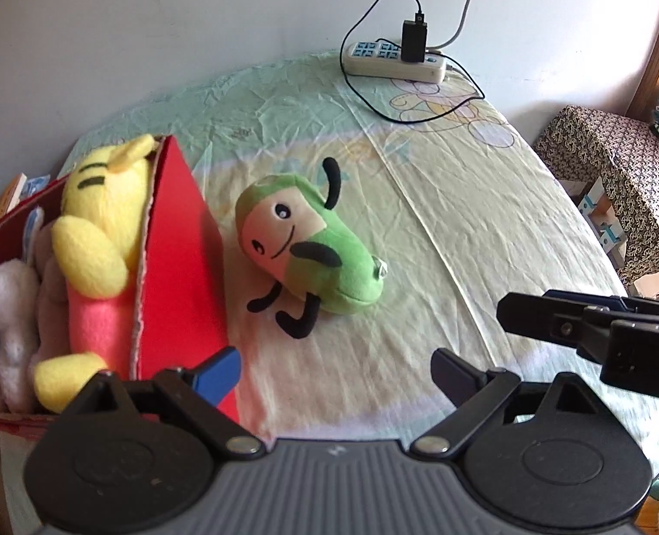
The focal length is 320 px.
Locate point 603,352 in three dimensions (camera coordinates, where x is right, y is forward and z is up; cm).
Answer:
(8.9, 7.3, -2.8)

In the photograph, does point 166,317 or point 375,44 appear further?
point 375,44

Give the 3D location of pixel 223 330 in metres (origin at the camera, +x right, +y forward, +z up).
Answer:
(-0.085, 0.244, -0.050)

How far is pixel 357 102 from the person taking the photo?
416 millimetres

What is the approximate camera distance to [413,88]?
0.432 m

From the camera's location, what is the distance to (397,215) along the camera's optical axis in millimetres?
304

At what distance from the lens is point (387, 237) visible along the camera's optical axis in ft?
0.957

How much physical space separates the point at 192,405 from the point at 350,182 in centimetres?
29.3

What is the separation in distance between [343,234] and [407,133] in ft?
0.727

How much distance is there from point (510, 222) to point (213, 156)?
36.0 centimetres

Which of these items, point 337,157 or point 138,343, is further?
point 337,157

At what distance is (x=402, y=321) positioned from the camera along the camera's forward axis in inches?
9.80

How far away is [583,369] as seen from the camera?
0.674 ft

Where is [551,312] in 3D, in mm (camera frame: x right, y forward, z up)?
(88, 104, -18)

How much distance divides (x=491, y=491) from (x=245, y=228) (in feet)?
0.731

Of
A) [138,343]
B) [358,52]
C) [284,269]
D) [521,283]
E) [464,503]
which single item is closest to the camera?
[464,503]

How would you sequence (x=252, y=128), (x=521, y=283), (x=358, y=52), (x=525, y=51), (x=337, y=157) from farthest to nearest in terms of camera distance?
(x=525, y=51), (x=358, y=52), (x=252, y=128), (x=337, y=157), (x=521, y=283)

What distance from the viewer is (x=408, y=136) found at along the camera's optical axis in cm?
36.7

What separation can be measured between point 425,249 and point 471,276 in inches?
1.93

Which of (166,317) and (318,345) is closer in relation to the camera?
(166,317)

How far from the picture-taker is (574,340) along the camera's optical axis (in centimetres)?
9.4

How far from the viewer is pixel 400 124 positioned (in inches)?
14.98

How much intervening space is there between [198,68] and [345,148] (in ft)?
1.259
